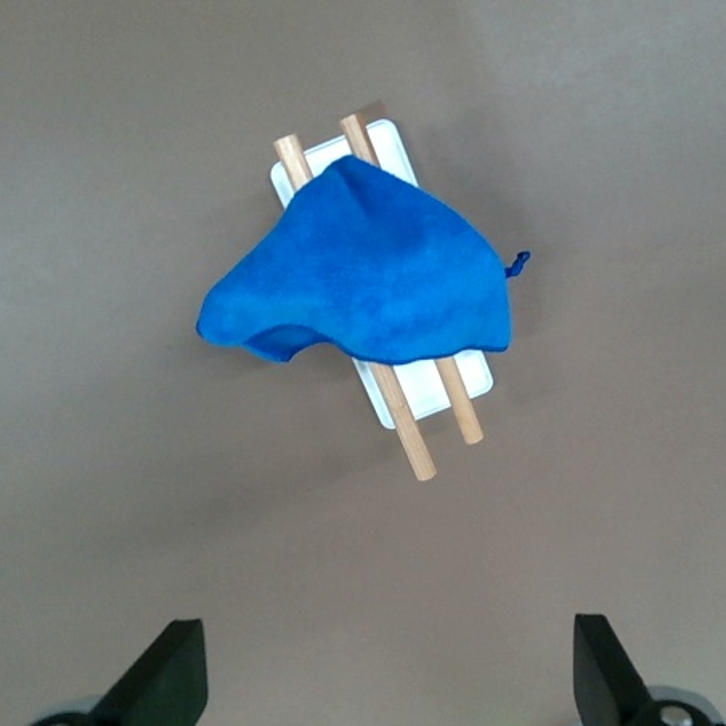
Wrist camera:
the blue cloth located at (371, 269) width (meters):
0.169
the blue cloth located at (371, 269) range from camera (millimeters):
375
